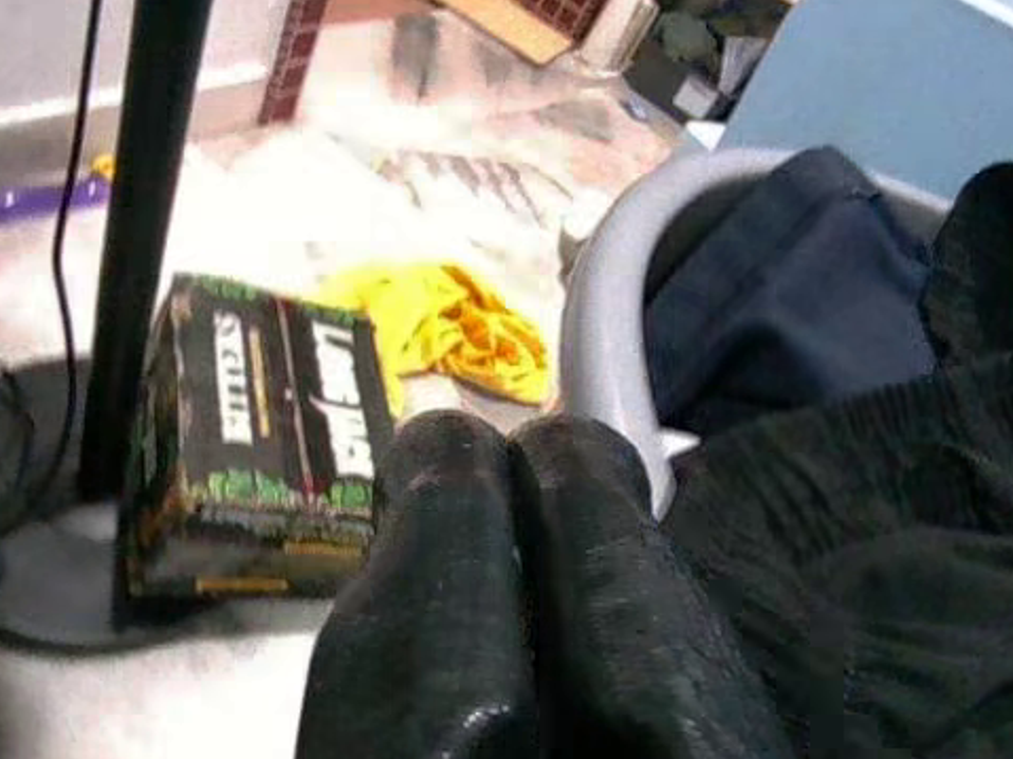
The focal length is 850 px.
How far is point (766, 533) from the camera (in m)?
0.136
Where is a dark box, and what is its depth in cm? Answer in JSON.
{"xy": [261, 440], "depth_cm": 70.6}
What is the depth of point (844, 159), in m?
0.303
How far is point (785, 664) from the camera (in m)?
0.110
